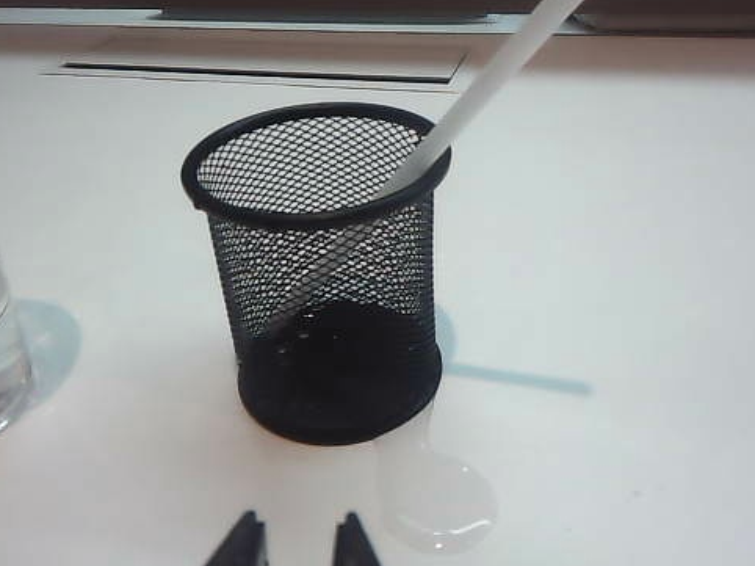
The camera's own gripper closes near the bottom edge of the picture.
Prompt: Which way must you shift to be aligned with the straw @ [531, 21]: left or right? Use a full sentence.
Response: Relative to my fingers, the straw @ [531, 21] is on my right.

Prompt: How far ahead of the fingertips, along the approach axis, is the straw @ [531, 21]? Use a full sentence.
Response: Along the gripper's pointing direction, the straw @ [531, 21] lies ahead of the fingertips by 125 mm.

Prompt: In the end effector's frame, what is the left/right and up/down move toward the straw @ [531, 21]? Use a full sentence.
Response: The sideways and vertical offset from the gripper's axis to the straw @ [531, 21] is 48 mm right and 39 mm up.

